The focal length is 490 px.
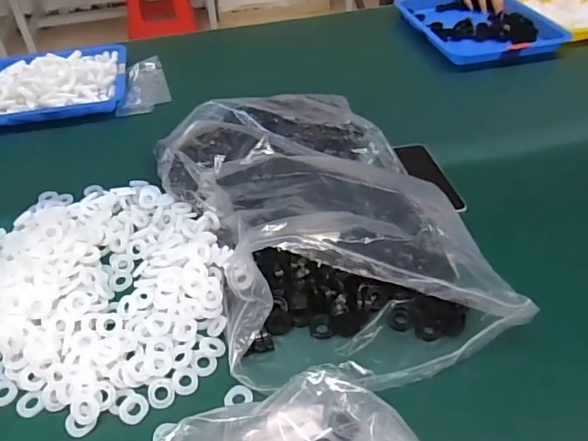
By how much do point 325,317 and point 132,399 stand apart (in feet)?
0.695

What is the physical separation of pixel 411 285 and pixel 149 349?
0.886 feet

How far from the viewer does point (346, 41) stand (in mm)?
1327

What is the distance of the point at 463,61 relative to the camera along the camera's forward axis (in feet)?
3.379

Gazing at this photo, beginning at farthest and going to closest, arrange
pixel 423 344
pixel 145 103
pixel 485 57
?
1. pixel 485 57
2. pixel 145 103
3. pixel 423 344

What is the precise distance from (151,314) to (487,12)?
1.081 meters

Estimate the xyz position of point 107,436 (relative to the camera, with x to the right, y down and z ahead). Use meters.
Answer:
(-0.171, 0.198, 0.444)

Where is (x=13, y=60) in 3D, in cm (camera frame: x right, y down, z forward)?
(-59.6, -34.0, 101.7)

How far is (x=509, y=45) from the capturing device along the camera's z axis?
1035 mm

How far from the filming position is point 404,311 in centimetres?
53.7

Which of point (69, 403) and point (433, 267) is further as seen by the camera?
point (433, 267)

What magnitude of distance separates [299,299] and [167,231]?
0.207 meters

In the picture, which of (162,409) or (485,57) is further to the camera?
(485,57)

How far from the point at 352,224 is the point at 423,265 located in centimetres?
14.0

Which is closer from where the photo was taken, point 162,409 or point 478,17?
point 162,409

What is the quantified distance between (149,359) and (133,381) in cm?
2.5

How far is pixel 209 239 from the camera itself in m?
0.594

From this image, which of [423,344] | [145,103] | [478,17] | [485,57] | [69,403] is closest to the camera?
[69,403]

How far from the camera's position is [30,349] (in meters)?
0.479

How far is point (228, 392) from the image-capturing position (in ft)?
1.552

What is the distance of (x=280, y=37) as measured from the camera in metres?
1.325

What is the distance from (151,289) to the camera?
1.802ft

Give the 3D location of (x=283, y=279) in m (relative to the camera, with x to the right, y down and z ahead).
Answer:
(-0.012, 0.067, 0.559)
